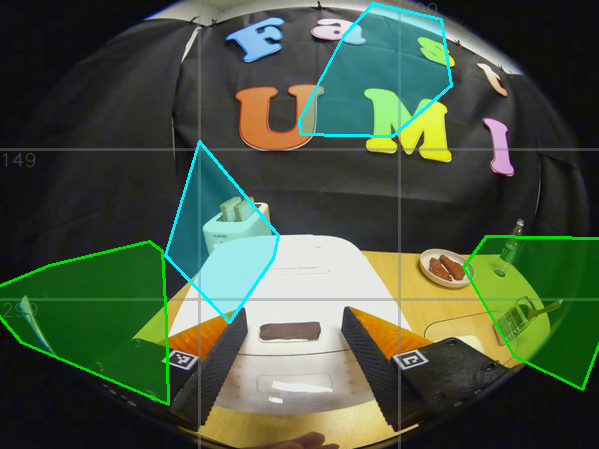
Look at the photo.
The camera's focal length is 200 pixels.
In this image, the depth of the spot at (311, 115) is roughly 58.5 cm.
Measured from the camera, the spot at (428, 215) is 65.1 cm away.
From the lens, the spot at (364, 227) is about 71.4 cm away.
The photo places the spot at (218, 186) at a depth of 68.8 cm.
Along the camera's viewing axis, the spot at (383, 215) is 68.4 cm out.
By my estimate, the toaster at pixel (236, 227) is 42.2 cm from the camera.
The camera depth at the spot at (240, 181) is 68.8 cm.
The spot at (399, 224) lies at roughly 68.8 cm from the camera.
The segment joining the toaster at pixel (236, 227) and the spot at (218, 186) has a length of 35.4 cm.
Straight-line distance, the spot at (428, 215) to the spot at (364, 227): 26.3 cm.
